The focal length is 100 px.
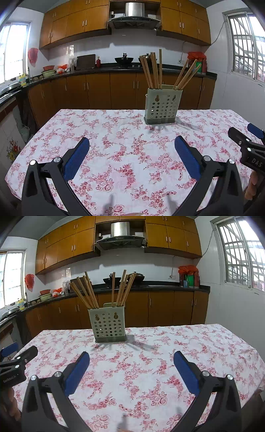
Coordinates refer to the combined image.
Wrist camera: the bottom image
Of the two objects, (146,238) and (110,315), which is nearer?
(110,315)

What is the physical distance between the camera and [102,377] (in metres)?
0.241

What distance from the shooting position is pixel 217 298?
48.15 inches

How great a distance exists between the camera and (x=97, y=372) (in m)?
0.257

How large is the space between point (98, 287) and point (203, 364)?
2.092 m

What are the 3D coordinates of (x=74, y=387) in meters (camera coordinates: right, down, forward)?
(-0.051, 0.055, 0.067)

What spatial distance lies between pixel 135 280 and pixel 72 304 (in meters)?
1.121

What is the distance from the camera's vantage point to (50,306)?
146.6 cm

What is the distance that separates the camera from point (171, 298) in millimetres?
1478

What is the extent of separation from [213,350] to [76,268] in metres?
2.487

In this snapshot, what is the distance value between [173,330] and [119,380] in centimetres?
35.7

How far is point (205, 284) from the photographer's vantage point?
148.2 cm

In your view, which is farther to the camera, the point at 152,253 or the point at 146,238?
the point at 152,253

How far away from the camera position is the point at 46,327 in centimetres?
144.8

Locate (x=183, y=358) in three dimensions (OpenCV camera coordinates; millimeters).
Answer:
(55, 36, 94)

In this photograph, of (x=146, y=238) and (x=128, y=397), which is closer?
(x=128, y=397)

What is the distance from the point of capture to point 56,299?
4.680 feet
